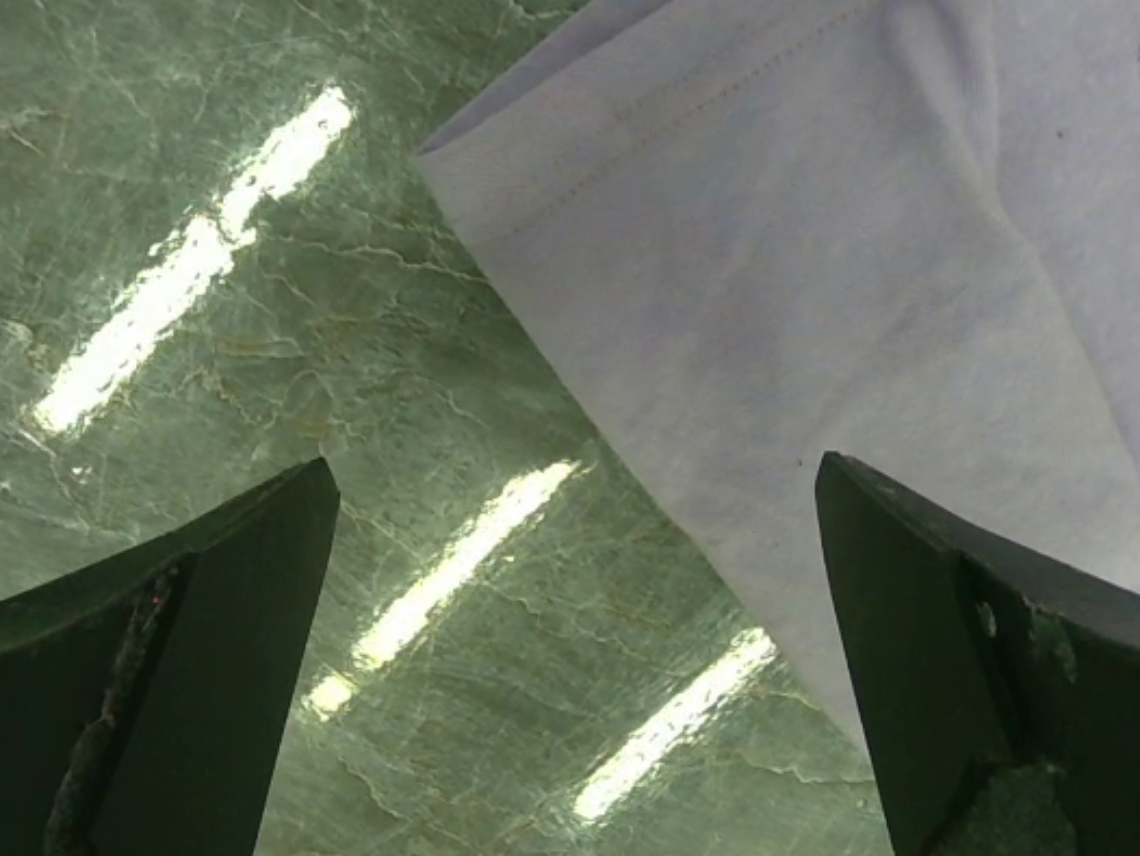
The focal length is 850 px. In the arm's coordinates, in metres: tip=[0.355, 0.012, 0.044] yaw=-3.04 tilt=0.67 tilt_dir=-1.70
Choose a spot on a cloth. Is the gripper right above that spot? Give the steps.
Cloth: at (885, 178)
Spot straight below the gripper: (546, 427)
Gap right in the image: about 0.071 m
Gap up in the image: about 0.051 m
Image right, in the arm's axes = (cos(yaw), sin(yaw)) = (cos(-3.04), sin(-3.04)) = (-0.995, -0.101)
Image up, in the arm's axes = (-sin(yaw), cos(yaw)) = (0.101, -0.995)
Move = gap right * image right + gap up * image up = 0.071 * (-0.995, -0.101) + 0.051 * (0.101, -0.995) = (-0.065, -0.058) m
Goal = tip + move = (0.355, 0.012) + (-0.065, -0.058) = (0.290, -0.046) m
Length of the move = sqrt((-0.065)^2 + (-0.058)^2) = 0.087 m
Lined up (within 0.02 m)? 0.087 >= 0.02, so no
